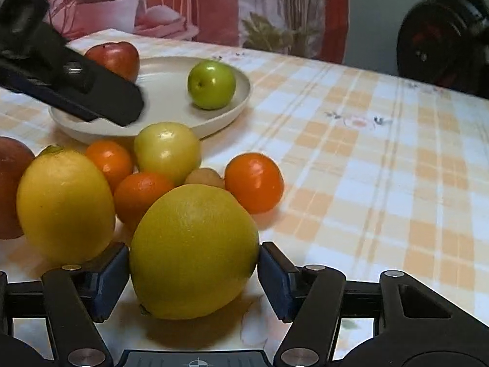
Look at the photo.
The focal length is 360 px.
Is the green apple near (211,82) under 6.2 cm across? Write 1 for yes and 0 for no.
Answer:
1
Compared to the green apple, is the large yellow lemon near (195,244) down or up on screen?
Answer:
Down.
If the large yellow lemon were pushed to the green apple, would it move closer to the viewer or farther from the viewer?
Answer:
Farther.
